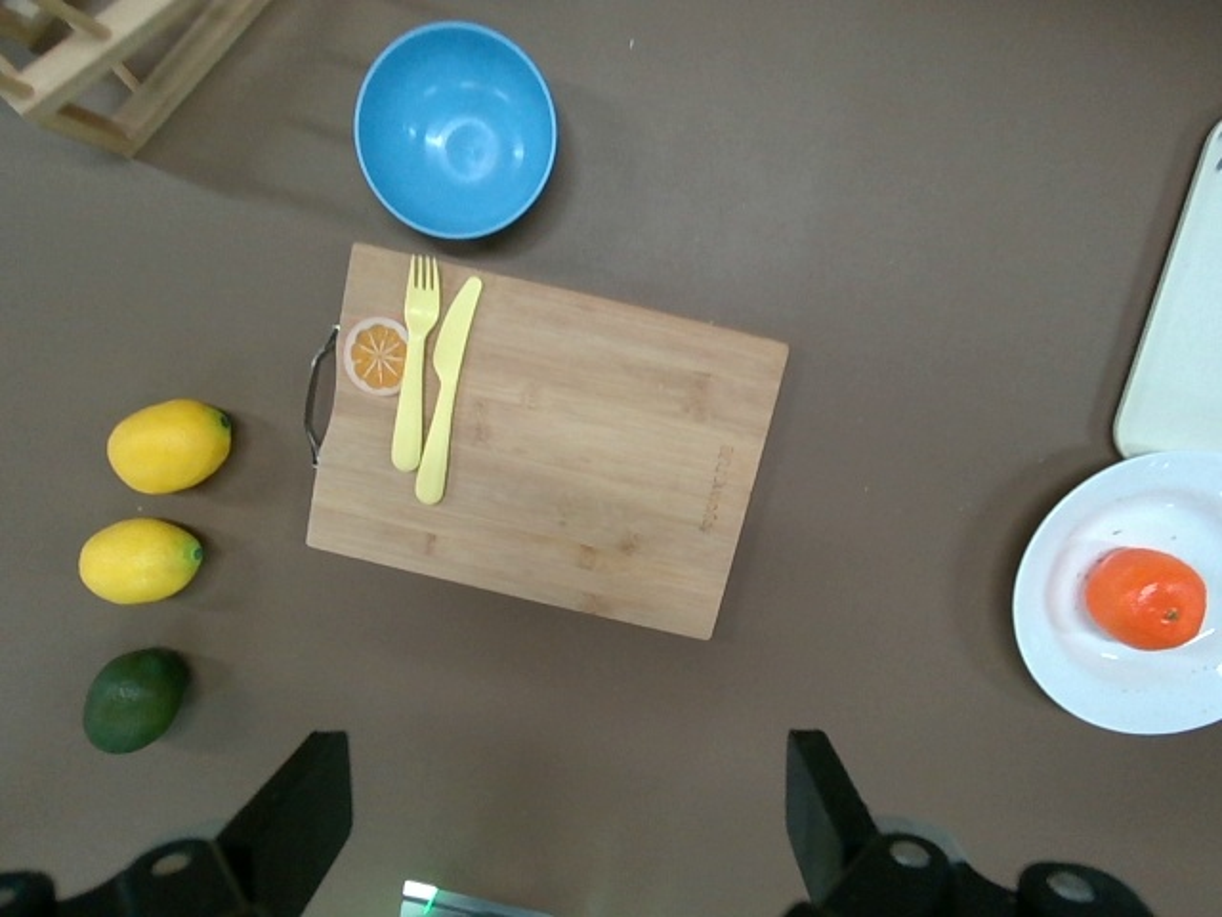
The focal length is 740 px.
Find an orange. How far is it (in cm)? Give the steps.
Location: (1142, 593)
Opposite edges: (1145, 549), (1145, 648)
Size in pixels = 648 − 549 = 99 px
True size ≈ 7.3 cm
Depth = focal length × true size ÷ size in pixels = 740 × 7.3 ÷ 99 = 54.6 cm
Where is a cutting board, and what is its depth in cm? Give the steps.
Location: (613, 421)
Opposite edges: (335, 394), (750, 492)
Size in pixels = √((750 − 335)² + (492 − 394)²) = 426 px
True size ≈ 32.0 cm
Depth = focal length × true size ÷ size in pixels = 740 × 32.0 ÷ 426 = 55.6 cm
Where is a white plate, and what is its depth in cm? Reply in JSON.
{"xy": [1156, 501], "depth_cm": 56.0}
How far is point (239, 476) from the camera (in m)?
0.584
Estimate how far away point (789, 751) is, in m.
0.143
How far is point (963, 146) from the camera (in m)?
0.524
